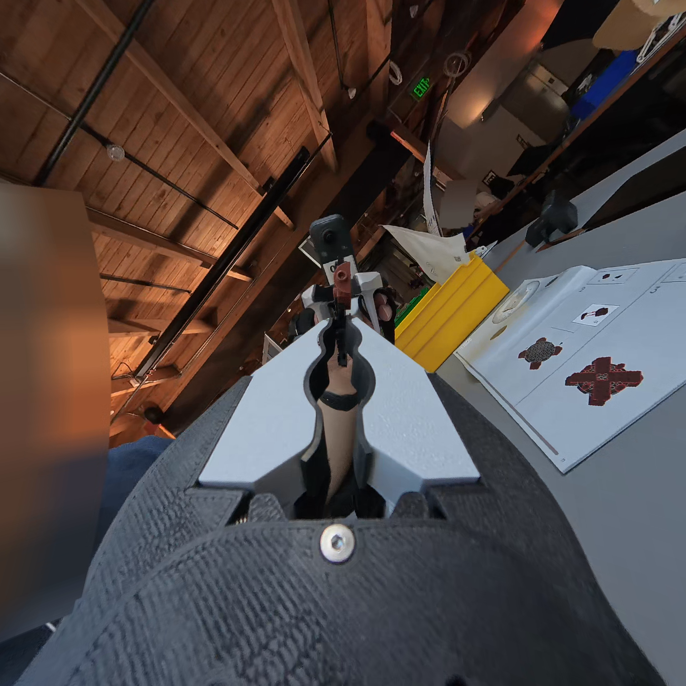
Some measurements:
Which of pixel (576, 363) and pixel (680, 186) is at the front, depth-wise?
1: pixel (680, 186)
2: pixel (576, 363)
2
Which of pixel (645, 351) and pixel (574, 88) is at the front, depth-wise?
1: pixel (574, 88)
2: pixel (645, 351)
2
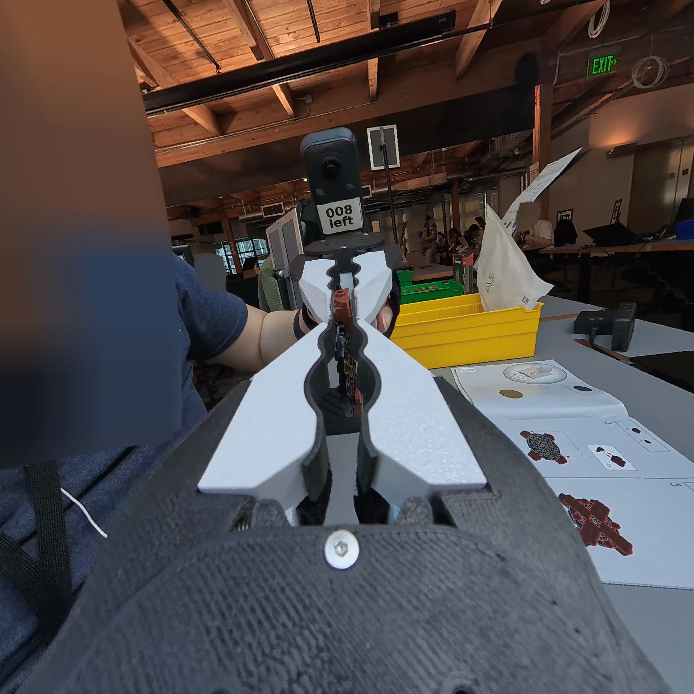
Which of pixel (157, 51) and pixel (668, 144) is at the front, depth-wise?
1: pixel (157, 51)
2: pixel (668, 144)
1
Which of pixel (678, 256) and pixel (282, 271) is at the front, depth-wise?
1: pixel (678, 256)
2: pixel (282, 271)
2
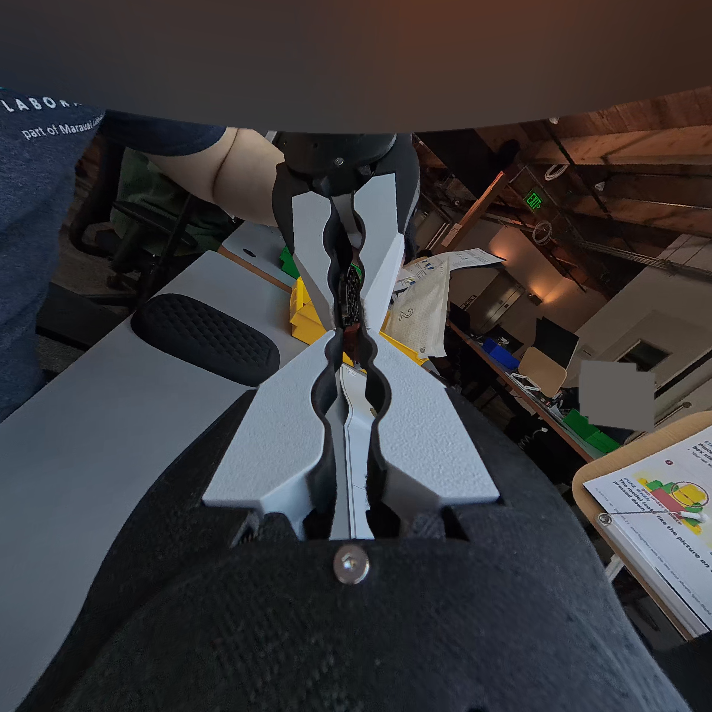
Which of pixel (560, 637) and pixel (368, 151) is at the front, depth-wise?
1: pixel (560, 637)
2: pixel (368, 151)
1
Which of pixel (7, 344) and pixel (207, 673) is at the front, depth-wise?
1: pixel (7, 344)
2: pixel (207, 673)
2
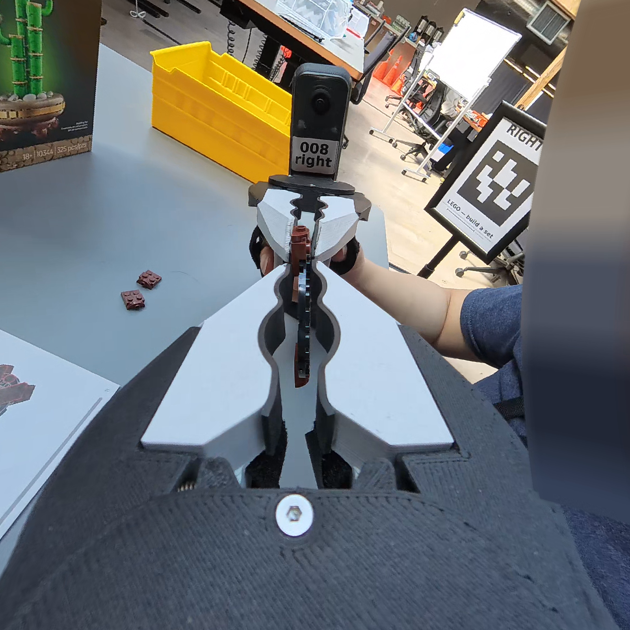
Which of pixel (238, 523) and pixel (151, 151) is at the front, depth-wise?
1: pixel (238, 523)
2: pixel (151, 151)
1
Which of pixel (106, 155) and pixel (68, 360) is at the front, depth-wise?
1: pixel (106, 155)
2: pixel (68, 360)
2
